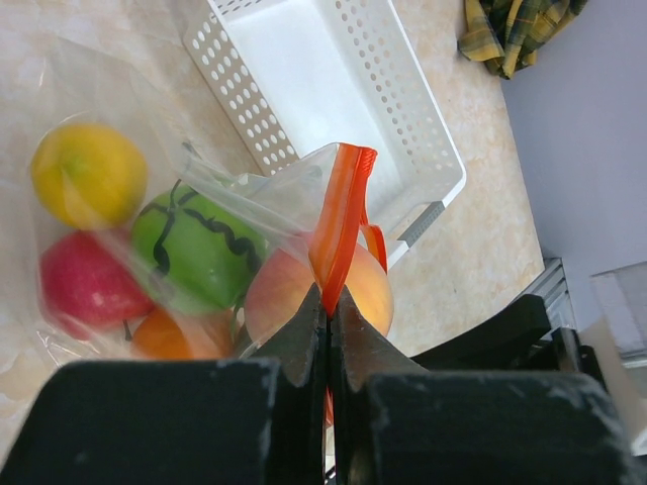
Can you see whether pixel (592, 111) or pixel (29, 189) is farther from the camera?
pixel (592, 111)
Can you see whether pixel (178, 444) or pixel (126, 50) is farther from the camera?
pixel (126, 50)
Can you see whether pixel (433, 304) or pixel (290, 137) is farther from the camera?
pixel (433, 304)
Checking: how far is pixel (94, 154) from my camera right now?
10.0 inches
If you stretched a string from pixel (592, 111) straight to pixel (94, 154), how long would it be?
29.8 inches
